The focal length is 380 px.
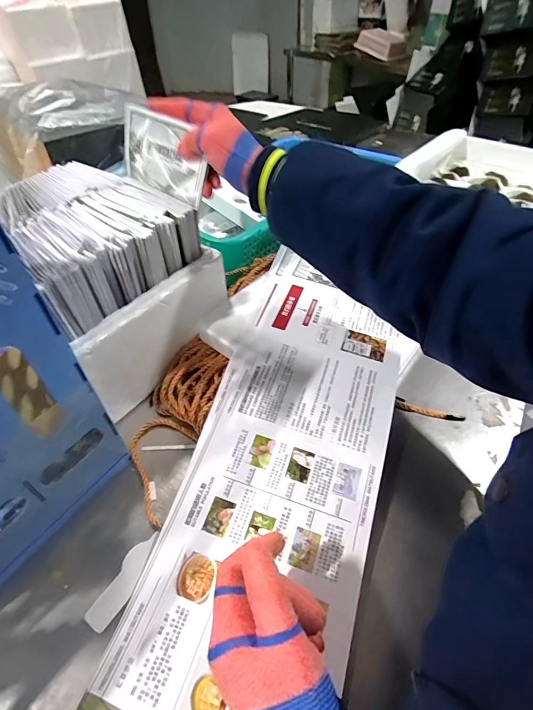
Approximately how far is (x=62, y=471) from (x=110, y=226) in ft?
0.788

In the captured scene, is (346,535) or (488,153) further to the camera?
(488,153)

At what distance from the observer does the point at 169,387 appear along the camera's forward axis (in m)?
0.428

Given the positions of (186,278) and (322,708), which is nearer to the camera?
(322,708)

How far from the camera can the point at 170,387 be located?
42.8cm

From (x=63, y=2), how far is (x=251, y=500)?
2.249 meters

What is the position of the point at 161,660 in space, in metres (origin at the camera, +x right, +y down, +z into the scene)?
(-0.076, 0.222, 0.273)

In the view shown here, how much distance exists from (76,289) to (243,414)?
0.198 metres

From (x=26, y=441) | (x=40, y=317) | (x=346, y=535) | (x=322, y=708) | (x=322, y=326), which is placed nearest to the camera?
(x=322, y=708)

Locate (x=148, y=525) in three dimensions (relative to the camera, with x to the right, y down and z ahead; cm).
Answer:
(-10.9, 15.7, 34.8)

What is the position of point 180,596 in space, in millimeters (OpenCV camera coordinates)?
(-69, 192, 299)

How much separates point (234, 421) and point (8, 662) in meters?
0.251

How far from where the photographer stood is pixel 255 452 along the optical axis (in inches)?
14.38

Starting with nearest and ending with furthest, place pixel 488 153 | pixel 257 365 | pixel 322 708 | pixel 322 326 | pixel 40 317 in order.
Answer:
pixel 322 708, pixel 40 317, pixel 257 365, pixel 322 326, pixel 488 153

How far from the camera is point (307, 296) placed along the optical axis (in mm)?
492

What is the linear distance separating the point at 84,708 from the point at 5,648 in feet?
0.282

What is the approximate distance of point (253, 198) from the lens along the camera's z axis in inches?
16.02

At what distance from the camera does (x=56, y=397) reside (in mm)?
296

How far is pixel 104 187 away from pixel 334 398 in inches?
14.53

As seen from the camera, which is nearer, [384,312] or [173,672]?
[173,672]

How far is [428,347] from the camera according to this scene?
353 mm

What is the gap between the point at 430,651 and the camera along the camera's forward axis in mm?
219

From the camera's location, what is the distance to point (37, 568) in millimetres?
328
